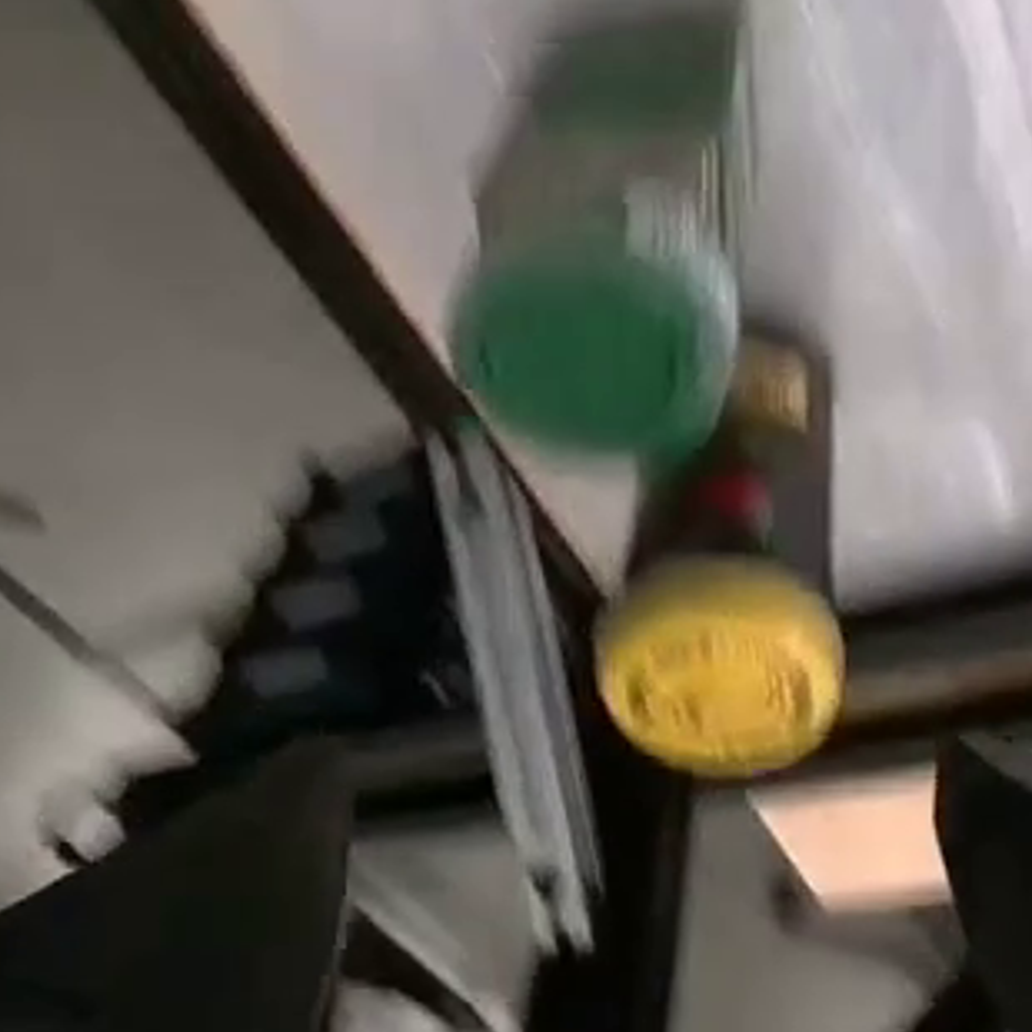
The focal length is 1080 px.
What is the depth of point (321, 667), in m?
0.48
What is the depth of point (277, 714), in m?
0.48
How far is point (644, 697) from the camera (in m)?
0.23
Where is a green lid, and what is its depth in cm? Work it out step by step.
Location: (587, 327)
Edge pixels: (453, 336), (728, 357)
Span in the image = √((728 − 453)² + (357 − 336)²) = 276 px
Actual span ≈ 4.4 cm
Distance from the camera = focal length × actual span ÷ span in the image = 1080 × 4.4 ÷ 276 = 17.2 cm
